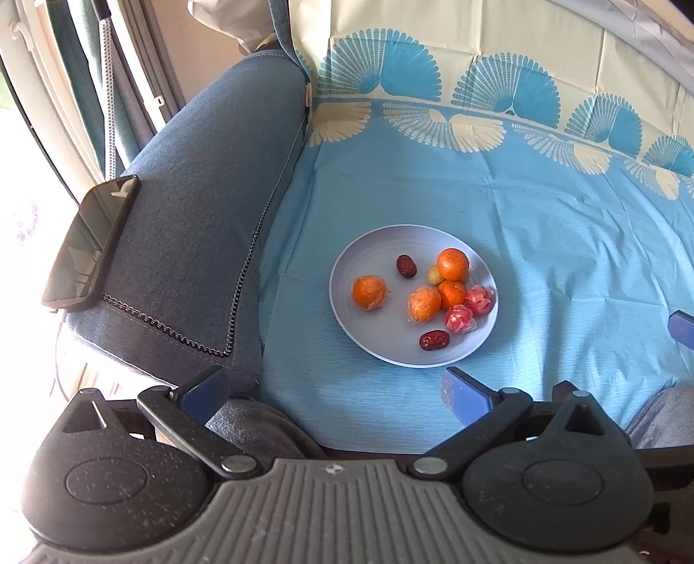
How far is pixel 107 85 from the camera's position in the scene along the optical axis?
1.455 ft

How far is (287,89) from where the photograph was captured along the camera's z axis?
51.8cm

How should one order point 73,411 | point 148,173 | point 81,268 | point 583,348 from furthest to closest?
point 583,348, point 148,173, point 81,268, point 73,411

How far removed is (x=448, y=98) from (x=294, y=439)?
2.258 feet

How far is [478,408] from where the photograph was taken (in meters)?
0.100

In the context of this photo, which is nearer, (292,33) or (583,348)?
(583,348)

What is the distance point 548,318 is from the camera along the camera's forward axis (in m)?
0.344

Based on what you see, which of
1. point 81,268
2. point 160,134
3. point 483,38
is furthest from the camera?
point 483,38

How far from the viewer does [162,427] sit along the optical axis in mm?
71

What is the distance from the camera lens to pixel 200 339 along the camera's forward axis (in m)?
0.264

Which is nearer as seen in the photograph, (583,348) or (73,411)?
(73,411)

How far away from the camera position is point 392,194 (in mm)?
489

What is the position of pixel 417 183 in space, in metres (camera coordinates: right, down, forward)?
(0.115, -0.161, 0.508)

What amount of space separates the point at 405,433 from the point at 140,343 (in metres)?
0.256

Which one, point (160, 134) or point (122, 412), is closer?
point (122, 412)

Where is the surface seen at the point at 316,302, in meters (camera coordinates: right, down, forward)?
(-0.035, 0.023, 0.370)

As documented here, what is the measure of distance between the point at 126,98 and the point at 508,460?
965 mm

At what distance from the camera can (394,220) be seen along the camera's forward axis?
0.457 m

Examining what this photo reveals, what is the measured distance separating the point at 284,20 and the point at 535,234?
63.7cm

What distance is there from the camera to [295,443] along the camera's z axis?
0.939 ft

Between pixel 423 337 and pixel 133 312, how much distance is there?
0.911 feet

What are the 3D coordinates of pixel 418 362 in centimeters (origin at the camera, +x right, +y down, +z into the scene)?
(7.4, 8.2, 32.3)

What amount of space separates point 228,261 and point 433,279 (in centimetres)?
23.2
